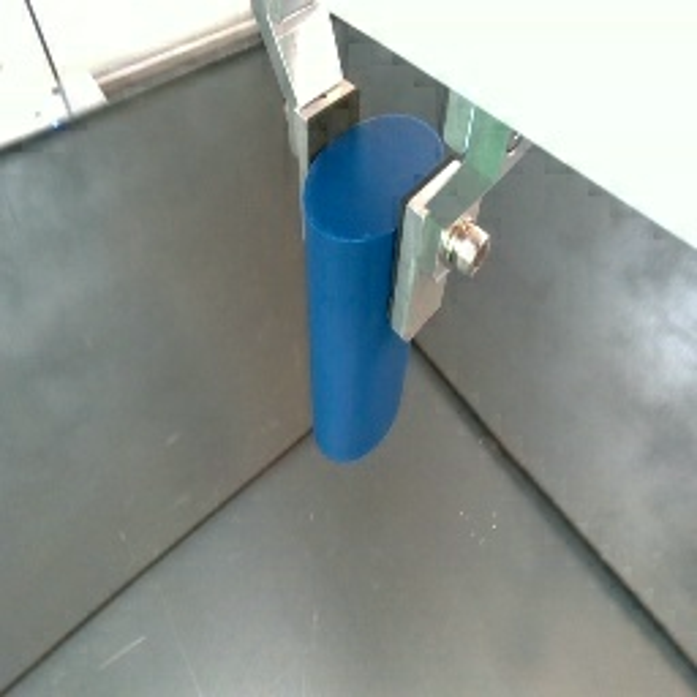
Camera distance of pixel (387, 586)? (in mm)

~295 mm

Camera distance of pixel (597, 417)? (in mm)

~302 mm

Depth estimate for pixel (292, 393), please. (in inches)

~13.2 in

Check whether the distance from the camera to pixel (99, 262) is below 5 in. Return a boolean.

False

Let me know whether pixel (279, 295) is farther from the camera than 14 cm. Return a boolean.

True

